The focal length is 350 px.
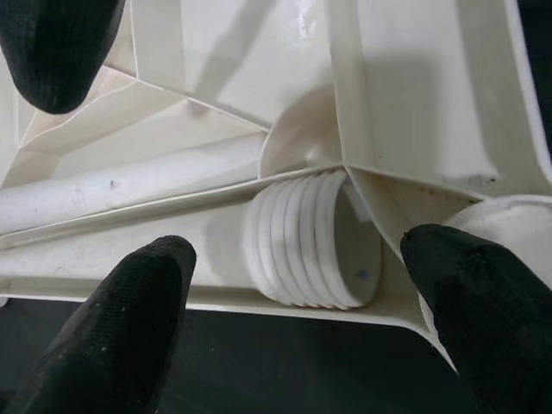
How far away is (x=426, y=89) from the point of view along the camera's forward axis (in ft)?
0.442

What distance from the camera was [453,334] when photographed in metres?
0.076

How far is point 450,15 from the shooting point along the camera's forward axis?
5.07 inches

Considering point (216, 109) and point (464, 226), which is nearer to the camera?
point (464, 226)

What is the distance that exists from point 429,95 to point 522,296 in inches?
3.65

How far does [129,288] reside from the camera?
70 millimetres

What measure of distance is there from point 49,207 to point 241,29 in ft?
0.557

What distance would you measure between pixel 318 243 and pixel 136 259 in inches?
2.58

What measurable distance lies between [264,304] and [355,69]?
4.16 inches

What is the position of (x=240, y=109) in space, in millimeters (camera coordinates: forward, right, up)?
(200, -24, 55)

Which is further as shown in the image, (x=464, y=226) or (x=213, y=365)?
(x=213, y=365)

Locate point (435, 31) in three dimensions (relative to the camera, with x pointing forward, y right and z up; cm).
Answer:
(13.4, 5.7, 6.6)

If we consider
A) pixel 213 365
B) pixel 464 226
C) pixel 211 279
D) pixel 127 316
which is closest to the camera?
pixel 127 316

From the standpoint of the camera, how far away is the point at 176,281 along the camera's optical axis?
8.1cm

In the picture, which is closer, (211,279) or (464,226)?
(464,226)

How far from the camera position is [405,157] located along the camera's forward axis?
0.135 metres

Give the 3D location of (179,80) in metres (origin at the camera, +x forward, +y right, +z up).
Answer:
(0.227, -0.067, 0.081)

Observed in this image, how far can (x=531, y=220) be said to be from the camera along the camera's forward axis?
0.328 feet

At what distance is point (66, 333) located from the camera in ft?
0.198

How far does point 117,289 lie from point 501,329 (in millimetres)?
71

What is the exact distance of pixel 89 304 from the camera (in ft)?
0.216

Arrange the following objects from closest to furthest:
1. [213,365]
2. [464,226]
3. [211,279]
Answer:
[464,226] < [211,279] < [213,365]

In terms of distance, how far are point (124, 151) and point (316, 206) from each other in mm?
195
